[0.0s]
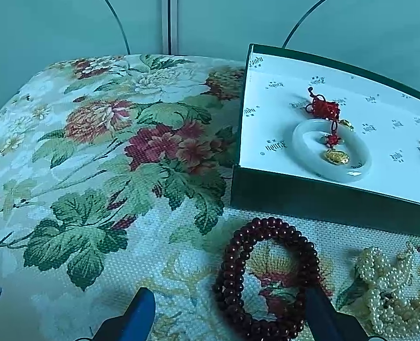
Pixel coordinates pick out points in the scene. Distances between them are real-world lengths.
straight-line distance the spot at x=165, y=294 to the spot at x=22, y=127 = 9 inches
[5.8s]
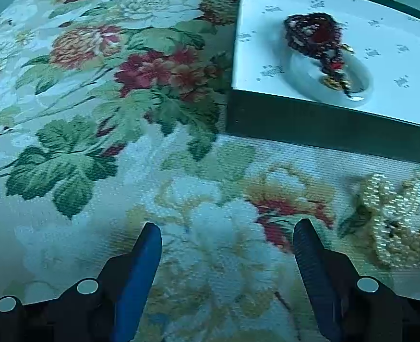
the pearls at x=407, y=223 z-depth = 5 inches
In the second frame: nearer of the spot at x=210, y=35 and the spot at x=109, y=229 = the spot at x=109, y=229
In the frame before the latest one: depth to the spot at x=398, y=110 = 11 inches
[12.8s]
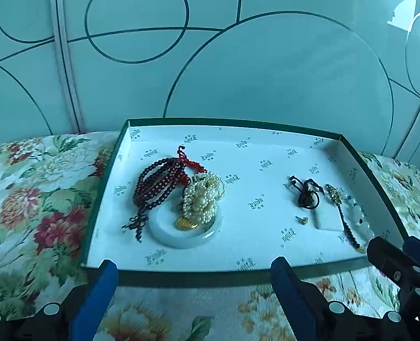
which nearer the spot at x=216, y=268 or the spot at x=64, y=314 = the spot at x=64, y=314
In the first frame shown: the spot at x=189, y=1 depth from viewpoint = 12 inches
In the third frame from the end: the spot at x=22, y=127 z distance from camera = 9 inches
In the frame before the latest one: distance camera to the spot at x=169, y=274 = 5 inches
